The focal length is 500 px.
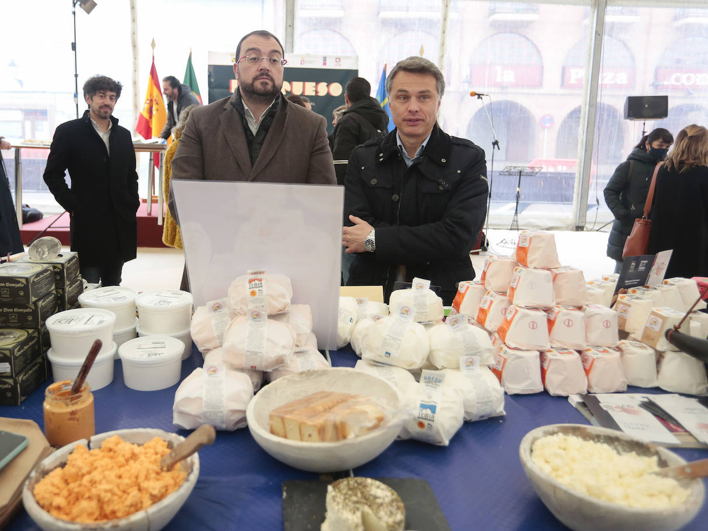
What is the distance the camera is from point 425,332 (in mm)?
1231

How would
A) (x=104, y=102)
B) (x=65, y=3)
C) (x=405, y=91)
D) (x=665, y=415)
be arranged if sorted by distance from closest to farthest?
1. (x=665, y=415)
2. (x=405, y=91)
3. (x=104, y=102)
4. (x=65, y=3)

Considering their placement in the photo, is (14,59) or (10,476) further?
(14,59)

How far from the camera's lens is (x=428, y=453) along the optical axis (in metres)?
0.99

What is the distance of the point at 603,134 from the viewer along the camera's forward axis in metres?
8.43

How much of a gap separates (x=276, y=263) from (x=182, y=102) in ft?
19.1

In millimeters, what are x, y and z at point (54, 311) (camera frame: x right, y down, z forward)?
(-796, 123, 1294)

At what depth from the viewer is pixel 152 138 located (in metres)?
6.94

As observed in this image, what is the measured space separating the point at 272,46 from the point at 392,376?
5.24ft

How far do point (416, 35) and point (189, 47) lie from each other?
358 cm

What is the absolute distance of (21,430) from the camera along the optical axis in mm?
888

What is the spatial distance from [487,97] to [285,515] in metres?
8.52

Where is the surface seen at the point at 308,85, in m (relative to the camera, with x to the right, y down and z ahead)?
(-0.64, -2.55, 7.01)

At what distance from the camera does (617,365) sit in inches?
50.8

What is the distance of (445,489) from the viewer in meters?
0.89

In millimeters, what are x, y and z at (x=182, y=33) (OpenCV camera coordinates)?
(-2669, -3611, 7650)

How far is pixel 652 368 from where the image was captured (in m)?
1.33

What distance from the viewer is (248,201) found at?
120 cm

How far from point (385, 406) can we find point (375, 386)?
93 millimetres

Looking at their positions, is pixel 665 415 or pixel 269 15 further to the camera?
pixel 269 15

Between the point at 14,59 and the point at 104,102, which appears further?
the point at 14,59

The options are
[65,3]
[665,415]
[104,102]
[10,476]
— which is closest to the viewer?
[10,476]

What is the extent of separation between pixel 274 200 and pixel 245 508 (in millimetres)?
675
